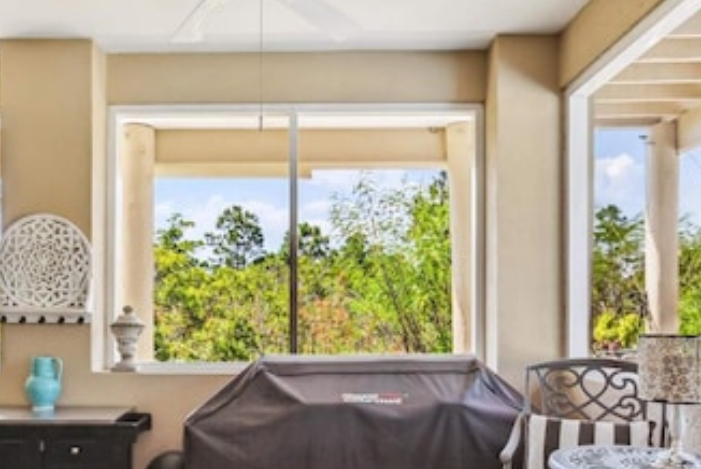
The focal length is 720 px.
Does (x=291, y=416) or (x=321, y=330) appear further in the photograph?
(x=321, y=330)

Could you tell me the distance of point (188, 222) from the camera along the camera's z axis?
4.23 metres

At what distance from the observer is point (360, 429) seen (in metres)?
3.32

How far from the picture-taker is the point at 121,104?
4256 mm

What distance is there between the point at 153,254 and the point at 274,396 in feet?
4.46

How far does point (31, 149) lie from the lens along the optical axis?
156 inches

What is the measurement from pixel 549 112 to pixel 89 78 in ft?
8.32

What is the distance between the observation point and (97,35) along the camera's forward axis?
3.99m

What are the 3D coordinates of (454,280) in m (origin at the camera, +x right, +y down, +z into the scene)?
(0.61, 0.28, 4.34)

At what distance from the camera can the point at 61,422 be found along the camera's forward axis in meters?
3.38

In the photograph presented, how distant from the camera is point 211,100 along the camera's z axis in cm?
427

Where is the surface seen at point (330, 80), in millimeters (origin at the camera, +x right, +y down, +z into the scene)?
(-130, -887, 4329)

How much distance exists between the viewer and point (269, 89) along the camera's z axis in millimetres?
4301

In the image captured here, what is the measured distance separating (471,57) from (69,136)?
2344mm

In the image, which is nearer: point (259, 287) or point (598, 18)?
point (598, 18)

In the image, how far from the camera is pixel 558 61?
13.5ft

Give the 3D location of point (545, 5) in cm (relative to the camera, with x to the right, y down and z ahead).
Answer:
(94, -110, 374)

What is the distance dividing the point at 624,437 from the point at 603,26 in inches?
73.6

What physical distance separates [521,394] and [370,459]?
88cm

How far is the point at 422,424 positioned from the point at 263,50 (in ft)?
7.63

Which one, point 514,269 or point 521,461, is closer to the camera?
point 521,461
